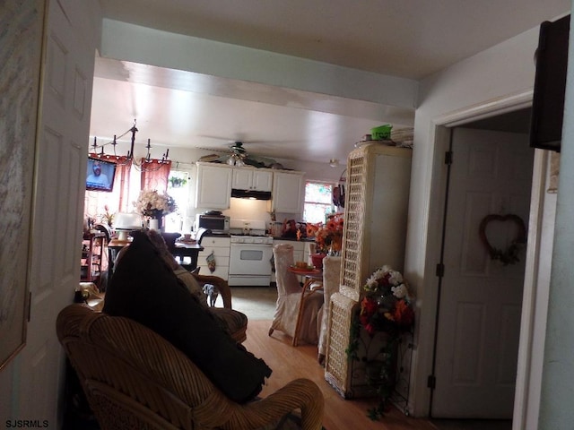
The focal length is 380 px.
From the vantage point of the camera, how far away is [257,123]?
183 inches

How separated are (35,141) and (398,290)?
220 cm

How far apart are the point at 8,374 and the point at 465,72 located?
2.69m

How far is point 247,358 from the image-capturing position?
117 centimetres

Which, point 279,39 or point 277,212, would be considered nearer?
point 279,39

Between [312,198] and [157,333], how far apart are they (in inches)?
267

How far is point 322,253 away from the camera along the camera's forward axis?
436 centimetres

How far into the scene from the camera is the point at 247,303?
215 inches

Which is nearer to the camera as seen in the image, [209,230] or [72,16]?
[72,16]

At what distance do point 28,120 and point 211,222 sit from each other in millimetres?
5646

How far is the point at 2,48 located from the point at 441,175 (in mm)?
2465

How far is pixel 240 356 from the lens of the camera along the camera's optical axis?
3.76ft

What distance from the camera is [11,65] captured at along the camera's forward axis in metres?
0.81

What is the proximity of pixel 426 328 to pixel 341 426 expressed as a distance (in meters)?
0.86

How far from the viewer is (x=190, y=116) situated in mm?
4527

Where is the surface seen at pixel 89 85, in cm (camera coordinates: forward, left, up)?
(187, 97, 64)

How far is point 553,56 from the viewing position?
115cm

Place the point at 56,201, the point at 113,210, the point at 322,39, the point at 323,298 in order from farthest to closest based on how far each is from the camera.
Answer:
the point at 113,210 > the point at 323,298 > the point at 322,39 > the point at 56,201

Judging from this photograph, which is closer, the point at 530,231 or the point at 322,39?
the point at 530,231

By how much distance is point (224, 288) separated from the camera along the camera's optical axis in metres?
2.53

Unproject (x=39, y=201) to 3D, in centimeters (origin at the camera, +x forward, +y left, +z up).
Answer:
(125, 81, 5)

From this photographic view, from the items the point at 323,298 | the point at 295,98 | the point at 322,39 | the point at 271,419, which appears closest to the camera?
the point at 271,419

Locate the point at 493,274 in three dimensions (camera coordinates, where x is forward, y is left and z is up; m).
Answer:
(2.67, -1.45, -0.42)
